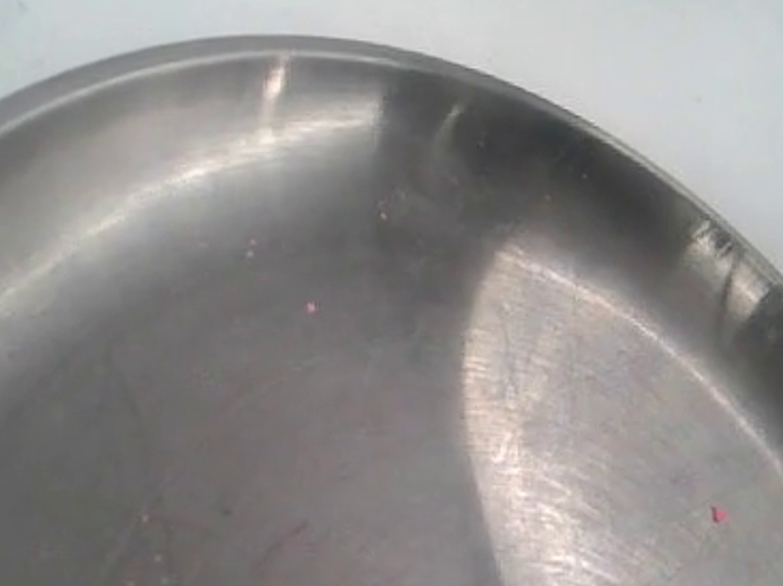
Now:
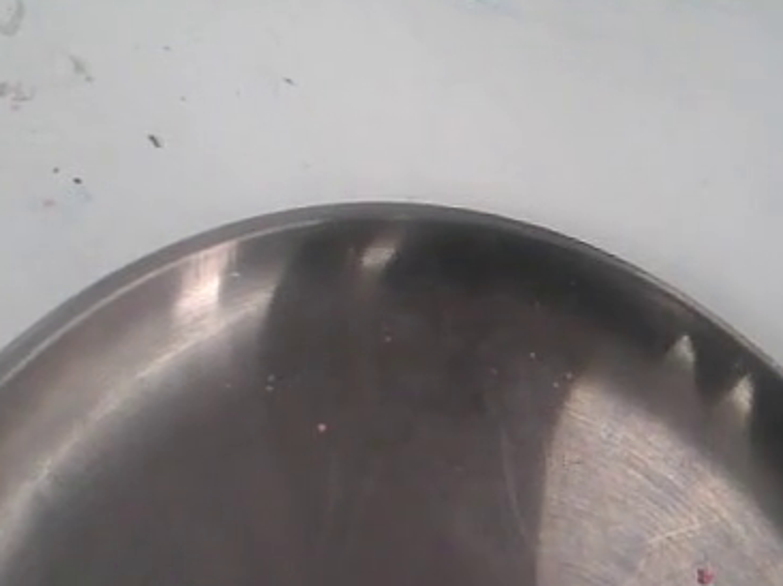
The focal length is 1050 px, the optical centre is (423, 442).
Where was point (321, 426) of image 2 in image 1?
[311, 306]
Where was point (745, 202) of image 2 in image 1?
[740, 122]
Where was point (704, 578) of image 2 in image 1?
[718, 514]
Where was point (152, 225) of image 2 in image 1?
[107, 44]
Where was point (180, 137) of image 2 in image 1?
out of view
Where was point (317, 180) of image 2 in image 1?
[300, 25]
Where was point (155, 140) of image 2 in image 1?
out of view
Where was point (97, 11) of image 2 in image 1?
out of view
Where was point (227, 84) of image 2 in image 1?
out of view
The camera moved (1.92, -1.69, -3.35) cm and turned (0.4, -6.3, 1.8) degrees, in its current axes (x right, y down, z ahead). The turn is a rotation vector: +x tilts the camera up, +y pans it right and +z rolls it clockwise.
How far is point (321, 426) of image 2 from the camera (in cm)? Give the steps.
Match in image 1: (311, 306)
Lens distortion: small
Corrected for the turn = (311, 306) rotated by (-0.4, 6.3, -1.8) degrees = (423, 316)
Parallax in y = 316 - 426 = -110 px
Pixels from centre = 316 - 442 = -126 px
Depth = (focal length · move down - pixels from centre · move ahead) / parallax = (1050 · (-1.69) - (-126) · (-3.35)) / (-110) = (-1774.5 - 422.1) / (-110) = -2196.6 / (-110) = 20.0 cm
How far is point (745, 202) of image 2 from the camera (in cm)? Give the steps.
Match in image 1: (740, 122)
Lens distortion: small
Corrected for the turn = (740, 122) rotated by (-0.4, 6.3, -1.8) degrees = (859, 105)
Parallax in x = 859 - 745 = 114 px
Pixels from centre = 859 - 423 = 436 px
Depth = (focal length · move right - pixels from centre · move ahead) / parallax = (1050 · 1.92 - 436 · (-3.35)) / 114 = (2016 - (-1460.6)) / 114 = 3476.6 / 114 = 30.5 cm
